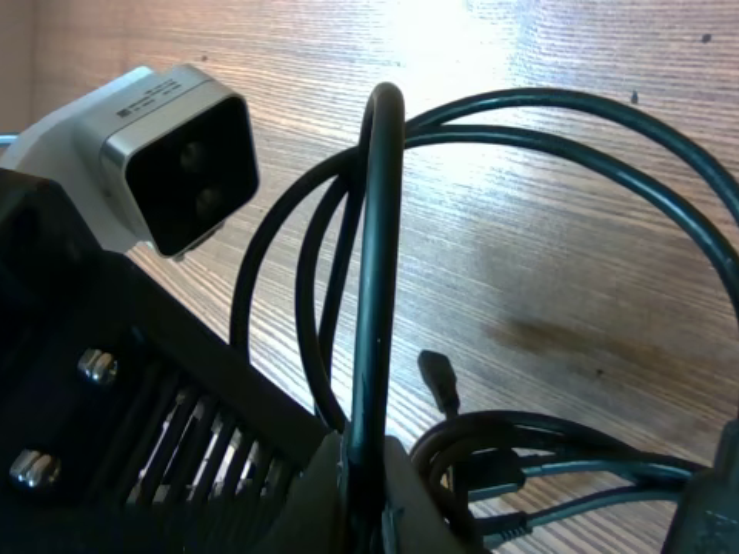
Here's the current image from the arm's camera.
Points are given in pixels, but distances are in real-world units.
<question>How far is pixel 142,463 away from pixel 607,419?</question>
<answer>approximately 0.194 m</answer>
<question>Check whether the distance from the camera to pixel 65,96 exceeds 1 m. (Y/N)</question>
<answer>N</answer>
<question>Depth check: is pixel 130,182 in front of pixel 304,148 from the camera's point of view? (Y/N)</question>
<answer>Y</answer>
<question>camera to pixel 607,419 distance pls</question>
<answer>approximately 0.218 m</answer>
